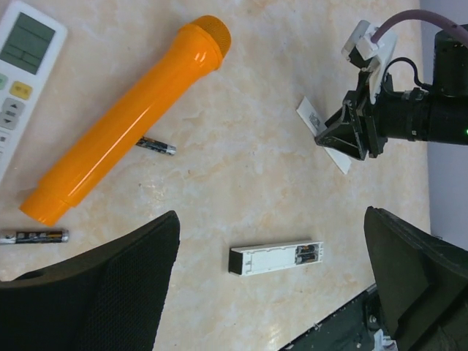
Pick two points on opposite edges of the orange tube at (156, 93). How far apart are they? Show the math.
Actual size ≈ 22.8 cm
Edge pixels: (38, 221), (222, 23)
Size in the image = √((222 - 38)² + (221 - 23)²) = 270 px
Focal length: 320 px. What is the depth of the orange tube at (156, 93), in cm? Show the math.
Depth = focal length × actual size / size in the image = 320 × 22.8 / 270 = 27.0 cm
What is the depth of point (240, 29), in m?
0.375
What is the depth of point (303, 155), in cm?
45.5
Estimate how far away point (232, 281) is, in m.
0.367
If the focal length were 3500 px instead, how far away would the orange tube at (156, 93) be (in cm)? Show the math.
Depth = focal length × actual size / size in the image = 3500 × 22.8 / 270 = 295.6 cm
